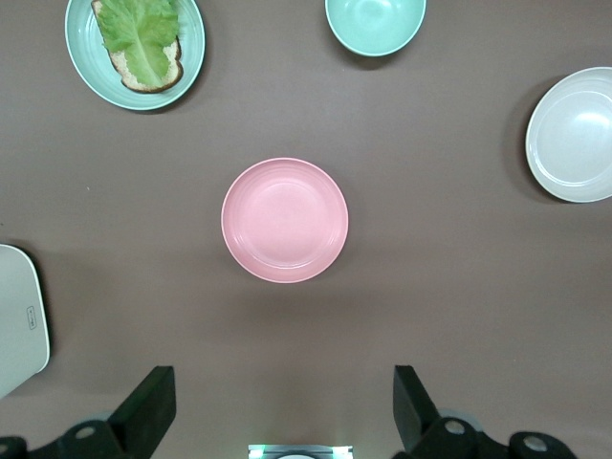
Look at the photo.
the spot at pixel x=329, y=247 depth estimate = 59.1 cm.
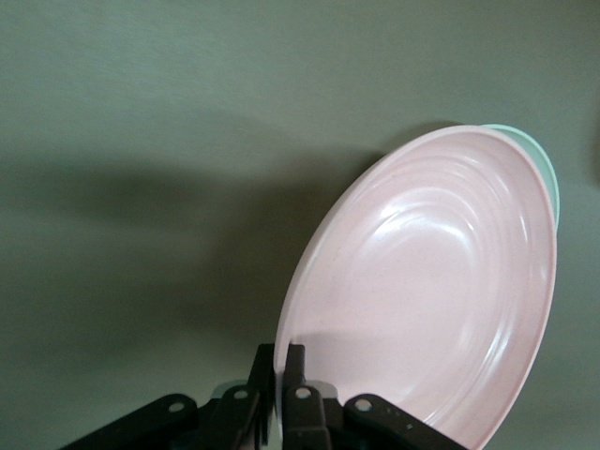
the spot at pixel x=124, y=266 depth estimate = 22.1 cm.
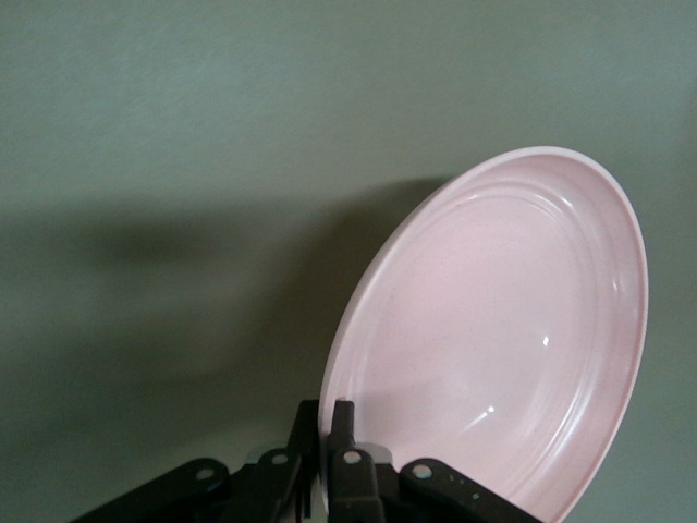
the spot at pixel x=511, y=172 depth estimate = 16.1 cm.
